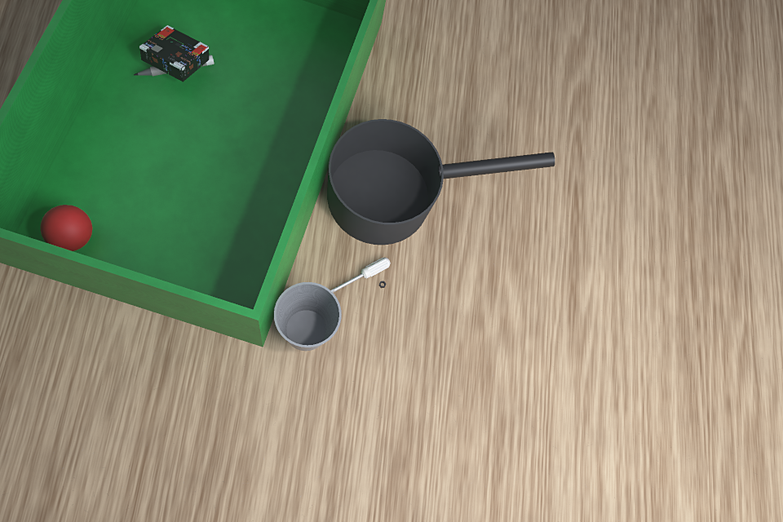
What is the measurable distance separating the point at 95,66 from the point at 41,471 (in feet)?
1.973

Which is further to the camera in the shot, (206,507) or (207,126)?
(207,126)

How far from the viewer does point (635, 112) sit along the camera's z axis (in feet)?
4.027

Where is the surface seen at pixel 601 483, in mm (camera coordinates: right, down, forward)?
(307, 325, 1016)

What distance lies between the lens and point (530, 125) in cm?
118.8

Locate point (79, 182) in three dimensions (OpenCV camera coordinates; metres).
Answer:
(-0.468, -0.118, 1.042)

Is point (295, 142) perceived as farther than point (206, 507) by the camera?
Yes

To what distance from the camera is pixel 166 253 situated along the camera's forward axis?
102.7cm

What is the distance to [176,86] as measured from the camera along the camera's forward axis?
3.654 ft

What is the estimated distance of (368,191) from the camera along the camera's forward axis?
3.619 feet

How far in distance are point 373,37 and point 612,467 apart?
770 millimetres

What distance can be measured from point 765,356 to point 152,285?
0.939 meters

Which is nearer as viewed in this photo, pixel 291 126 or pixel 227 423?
pixel 227 423

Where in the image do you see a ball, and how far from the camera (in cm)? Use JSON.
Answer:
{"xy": [66, 227], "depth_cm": 95.4}

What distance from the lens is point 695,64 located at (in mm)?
1279

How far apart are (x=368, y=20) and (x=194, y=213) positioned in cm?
38.5

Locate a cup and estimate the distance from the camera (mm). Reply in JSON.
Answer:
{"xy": [307, 315], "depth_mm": 1027}

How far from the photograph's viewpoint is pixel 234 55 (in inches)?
45.10

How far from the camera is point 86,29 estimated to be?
3.322 ft
